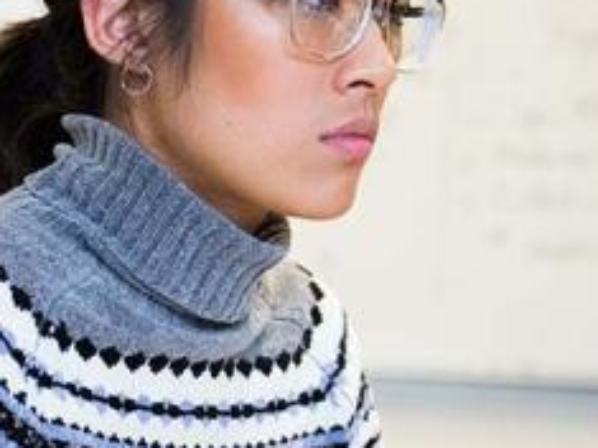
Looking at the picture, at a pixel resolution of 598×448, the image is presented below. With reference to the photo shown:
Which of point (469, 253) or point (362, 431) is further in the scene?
point (469, 253)

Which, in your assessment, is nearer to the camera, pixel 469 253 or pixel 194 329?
pixel 194 329

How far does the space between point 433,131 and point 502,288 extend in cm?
25

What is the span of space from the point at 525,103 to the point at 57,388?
1729 mm

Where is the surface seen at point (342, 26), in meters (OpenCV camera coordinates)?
(0.02, -0.11, 0.96)

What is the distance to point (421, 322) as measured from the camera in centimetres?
253

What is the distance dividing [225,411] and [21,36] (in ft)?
1.01

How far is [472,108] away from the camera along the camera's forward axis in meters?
2.53

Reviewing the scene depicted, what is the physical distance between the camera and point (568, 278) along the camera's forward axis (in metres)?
2.55

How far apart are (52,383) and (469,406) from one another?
5.71 feet

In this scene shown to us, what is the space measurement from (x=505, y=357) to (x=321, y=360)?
152 centimetres

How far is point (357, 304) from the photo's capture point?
2.52m

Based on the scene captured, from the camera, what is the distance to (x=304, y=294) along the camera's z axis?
1107mm

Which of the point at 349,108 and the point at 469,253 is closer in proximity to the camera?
the point at 349,108

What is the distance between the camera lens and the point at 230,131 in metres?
0.97

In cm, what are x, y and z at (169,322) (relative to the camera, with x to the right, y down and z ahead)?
(-7, 5, 95)

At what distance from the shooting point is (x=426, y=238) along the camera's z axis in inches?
99.4

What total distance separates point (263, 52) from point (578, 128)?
165 centimetres

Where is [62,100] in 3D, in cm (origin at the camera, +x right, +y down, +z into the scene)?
(-15, -8, 107)

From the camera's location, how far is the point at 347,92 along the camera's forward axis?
0.96 metres

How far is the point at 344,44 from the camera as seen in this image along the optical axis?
3.14 feet
